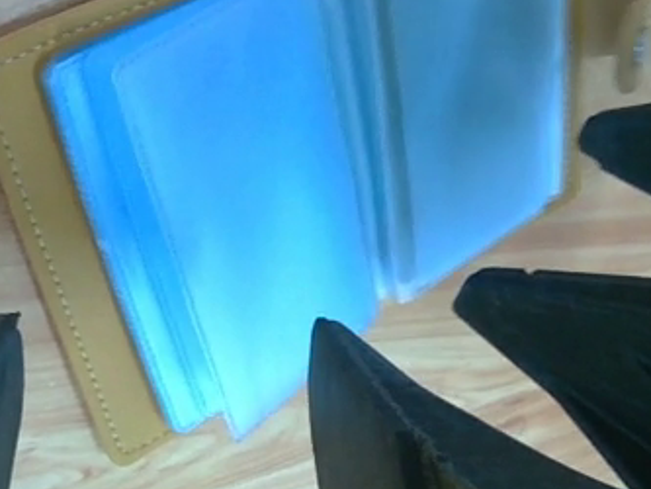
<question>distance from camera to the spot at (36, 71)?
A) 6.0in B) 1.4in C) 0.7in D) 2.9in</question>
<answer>A</answer>
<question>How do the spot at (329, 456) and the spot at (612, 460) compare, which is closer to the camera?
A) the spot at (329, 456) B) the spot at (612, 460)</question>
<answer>A</answer>
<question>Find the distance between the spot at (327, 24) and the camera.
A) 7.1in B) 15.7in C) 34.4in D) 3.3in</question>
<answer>A</answer>
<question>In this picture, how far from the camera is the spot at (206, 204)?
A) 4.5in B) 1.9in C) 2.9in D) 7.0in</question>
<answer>D</answer>
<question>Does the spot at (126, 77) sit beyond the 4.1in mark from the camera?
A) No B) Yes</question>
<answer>B</answer>
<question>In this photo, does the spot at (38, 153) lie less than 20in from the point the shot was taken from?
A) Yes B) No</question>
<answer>A</answer>
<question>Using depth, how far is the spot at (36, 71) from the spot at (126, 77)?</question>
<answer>0.7in.</answer>
